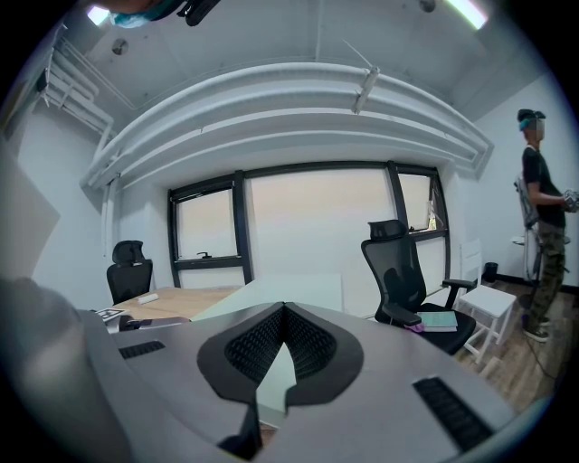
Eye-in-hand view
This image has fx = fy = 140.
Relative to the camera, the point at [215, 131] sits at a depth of 87 centimeters.
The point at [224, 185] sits 123 centimeters from the camera.
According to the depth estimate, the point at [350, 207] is 124 centimeters from the camera.
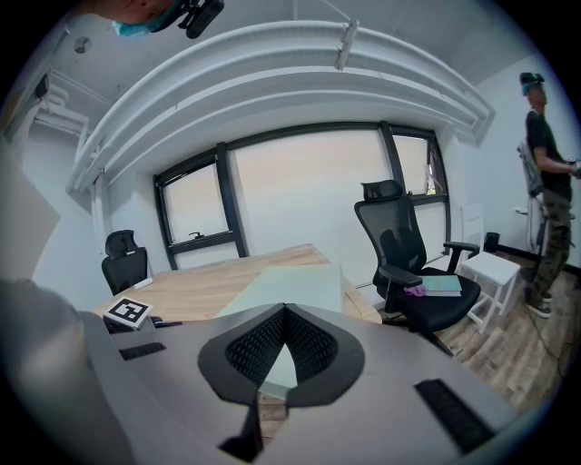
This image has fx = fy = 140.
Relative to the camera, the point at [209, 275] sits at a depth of 65 centimeters.
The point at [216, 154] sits 107 centimeters from the camera.
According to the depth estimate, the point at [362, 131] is 107 centimeters from the camera.
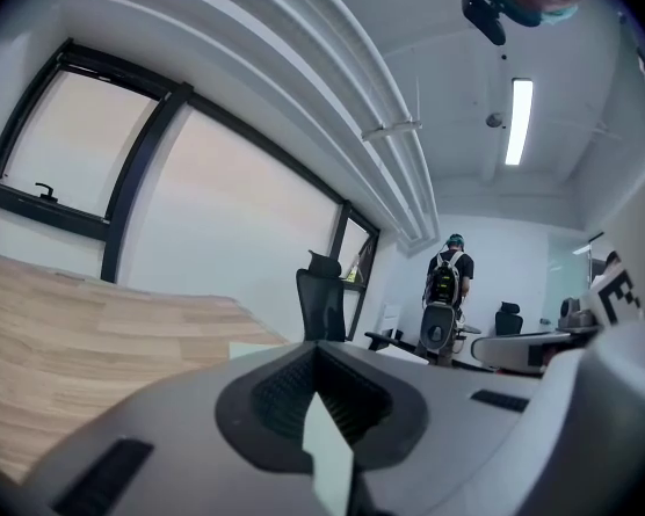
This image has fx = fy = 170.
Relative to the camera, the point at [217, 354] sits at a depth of 30 centimeters.
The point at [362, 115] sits 90 centimeters from the camera.
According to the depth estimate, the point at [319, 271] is 114 centimeters from the camera.
